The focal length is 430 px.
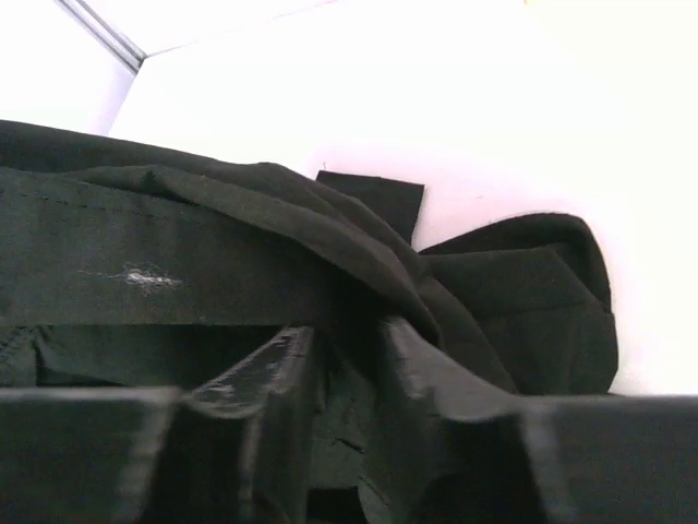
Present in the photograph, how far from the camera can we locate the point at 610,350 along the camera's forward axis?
0.881 ft

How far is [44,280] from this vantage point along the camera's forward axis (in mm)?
126

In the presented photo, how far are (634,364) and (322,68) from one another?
46.4 centimetres

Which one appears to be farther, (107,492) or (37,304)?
(37,304)

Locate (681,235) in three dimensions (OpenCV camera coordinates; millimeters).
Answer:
(231, -19, 297)

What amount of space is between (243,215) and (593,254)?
266mm

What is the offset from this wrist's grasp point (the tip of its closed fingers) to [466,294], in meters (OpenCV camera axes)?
(0.083, 0.006, 0.156)

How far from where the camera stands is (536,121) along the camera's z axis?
38.1 centimetres

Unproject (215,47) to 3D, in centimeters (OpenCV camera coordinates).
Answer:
(-22.0, -34.3, 67.7)

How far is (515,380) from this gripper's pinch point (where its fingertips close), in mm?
176

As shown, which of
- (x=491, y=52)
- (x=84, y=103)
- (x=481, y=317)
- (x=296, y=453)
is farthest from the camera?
(x=84, y=103)

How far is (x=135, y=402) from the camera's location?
34 mm

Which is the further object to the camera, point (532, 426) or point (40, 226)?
point (40, 226)

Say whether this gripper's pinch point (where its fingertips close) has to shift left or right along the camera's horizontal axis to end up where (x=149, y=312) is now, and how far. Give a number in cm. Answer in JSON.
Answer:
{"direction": "left", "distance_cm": 5.9}

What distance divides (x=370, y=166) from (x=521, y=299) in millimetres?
214

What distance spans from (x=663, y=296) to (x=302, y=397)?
11.48 inches

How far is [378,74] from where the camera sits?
1.609ft

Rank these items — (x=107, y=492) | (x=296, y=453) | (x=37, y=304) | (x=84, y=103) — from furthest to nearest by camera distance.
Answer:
1. (x=84, y=103)
2. (x=37, y=304)
3. (x=296, y=453)
4. (x=107, y=492)

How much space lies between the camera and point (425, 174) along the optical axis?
40.5cm

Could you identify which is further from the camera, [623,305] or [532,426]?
[623,305]

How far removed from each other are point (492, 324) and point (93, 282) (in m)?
0.246

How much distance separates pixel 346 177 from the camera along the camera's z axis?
43.9cm

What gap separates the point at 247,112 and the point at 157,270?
487 mm

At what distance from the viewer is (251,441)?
0.050 metres

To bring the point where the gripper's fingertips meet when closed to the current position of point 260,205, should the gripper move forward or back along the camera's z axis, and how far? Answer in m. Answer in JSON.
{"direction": "back", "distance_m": 0.021}

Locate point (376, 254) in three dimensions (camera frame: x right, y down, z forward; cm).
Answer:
(0.8, -0.2, 13.6)

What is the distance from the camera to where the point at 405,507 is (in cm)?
8.5
